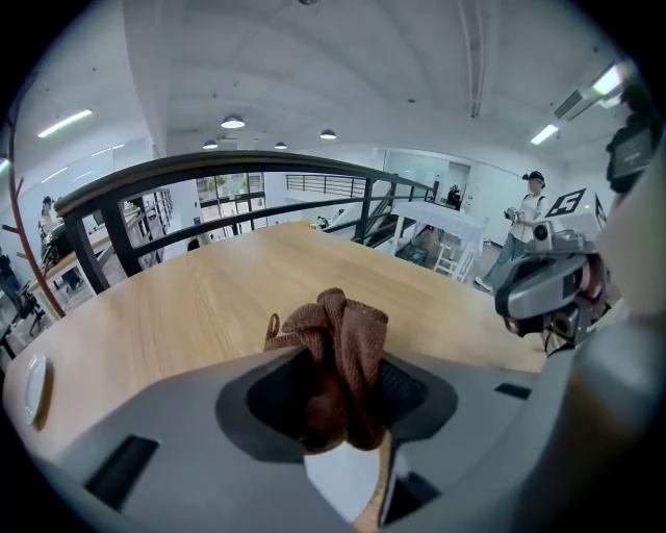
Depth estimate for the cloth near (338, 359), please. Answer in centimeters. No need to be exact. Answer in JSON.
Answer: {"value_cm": 9}
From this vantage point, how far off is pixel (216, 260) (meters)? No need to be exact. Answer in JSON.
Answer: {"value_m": 0.31}
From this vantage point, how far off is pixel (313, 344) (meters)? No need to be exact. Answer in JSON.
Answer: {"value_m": 0.09}
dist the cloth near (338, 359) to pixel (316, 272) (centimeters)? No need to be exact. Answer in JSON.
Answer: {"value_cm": 22}
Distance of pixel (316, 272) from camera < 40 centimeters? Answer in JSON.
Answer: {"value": true}
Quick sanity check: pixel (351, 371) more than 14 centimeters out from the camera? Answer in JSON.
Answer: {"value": false}
